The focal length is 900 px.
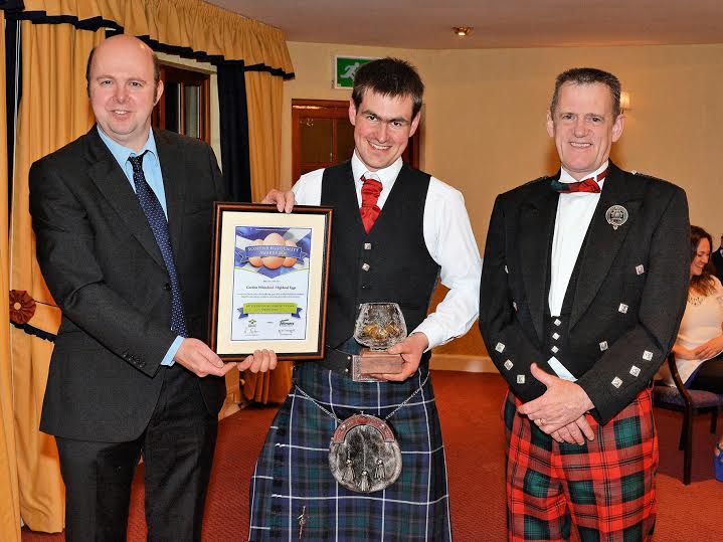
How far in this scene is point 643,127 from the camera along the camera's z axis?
298 inches

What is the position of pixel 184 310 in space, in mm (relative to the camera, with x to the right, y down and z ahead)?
(-492, 109, 2494)

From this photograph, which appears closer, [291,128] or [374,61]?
[374,61]

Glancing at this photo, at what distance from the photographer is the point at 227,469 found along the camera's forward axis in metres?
5.20

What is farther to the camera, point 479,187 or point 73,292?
point 479,187

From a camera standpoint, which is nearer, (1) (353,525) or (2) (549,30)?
(1) (353,525)

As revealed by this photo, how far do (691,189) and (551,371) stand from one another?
5617 millimetres

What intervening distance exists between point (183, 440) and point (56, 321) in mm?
1884

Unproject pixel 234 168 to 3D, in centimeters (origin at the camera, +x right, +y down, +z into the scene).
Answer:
(-88, -71, 621)

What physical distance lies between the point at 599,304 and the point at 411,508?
80 cm

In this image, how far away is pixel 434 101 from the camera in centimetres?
795

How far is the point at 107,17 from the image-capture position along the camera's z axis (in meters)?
4.73

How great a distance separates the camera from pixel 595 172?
2527mm

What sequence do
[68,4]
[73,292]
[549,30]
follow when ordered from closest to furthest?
[73,292] → [68,4] → [549,30]

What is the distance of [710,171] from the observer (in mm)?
7465

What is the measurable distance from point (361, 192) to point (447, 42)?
5.14 metres

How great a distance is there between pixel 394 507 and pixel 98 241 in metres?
1.12

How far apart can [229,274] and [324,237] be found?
0.28 meters

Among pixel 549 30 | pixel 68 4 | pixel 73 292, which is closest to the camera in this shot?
pixel 73 292

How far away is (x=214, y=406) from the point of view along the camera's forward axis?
2.60 metres

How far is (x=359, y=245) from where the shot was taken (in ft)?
8.44

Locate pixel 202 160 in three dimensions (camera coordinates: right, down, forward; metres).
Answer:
(-0.47, -0.32, 2.63)

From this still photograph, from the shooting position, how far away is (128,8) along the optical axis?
495cm
